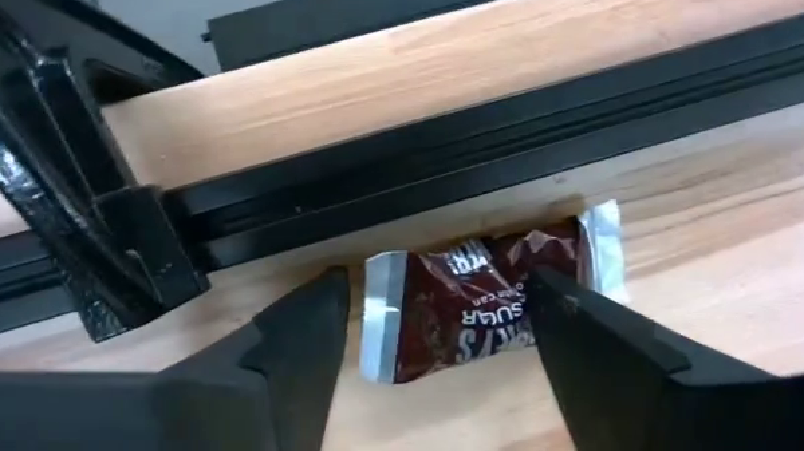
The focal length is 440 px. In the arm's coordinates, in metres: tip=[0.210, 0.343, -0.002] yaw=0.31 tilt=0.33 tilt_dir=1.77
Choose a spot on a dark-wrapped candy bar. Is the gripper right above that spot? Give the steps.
Dark-wrapped candy bar: pixel (489, 308)
Going straight down, the gripper lands at: (444, 289)
Error right in the picture ≈ 0.010 m
Error up in the picture ≈ -0.004 m
Picture right, in the arm's axes = (cos(yaw), sin(yaw)) = (cos(0.31), sin(0.31)) = (0.952, 0.305)
Picture up, in the arm's axes = (-sin(yaw), cos(yaw)) = (-0.305, 0.952)
Move = error right × picture right + error up × picture up = 0.010 × (0.952, 0.305) + (-0.004) × (-0.305, 0.952) = (0.011, -0.001) m
Goal = tip + move = (0.210, 0.343) + (0.011, -0.001) = (0.221, 0.342) m
Length of the move = √(0.011² + (-0.001)²) = 0.011 m
Lined up (within 0.02 m)? 0.011 < 0.02, so yes
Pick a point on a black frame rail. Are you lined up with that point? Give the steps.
Black frame rail: pixel (483, 143)
Going straight down, the gripper lands at: (444, 289)
Error right in the picture ≈ 0.006 m
Error up in the picture ≈ 0.034 m
Picture right, in the arm's axes = (cos(yaw), sin(yaw)) = (cos(0.31), sin(0.31)) = (0.952, 0.305)
Picture up, in the arm's axes = (-sin(yaw), cos(yaw)) = (-0.305, 0.952)
Move = error right × picture right + error up × picture up = 0.006 × (0.952, 0.305) + 0.034 × (-0.305, 0.952) = (-0.005, 0.034) m
Goal = tip + move = (0.210, 0.343) + (-0.005, 0.034) = (0.205, 0.377) m
Length of the move = √((-0.005)² + 0.034²) = 0.034 m
Lined up (within 0.02 m)? 0.034 ≥ 0.02, so no
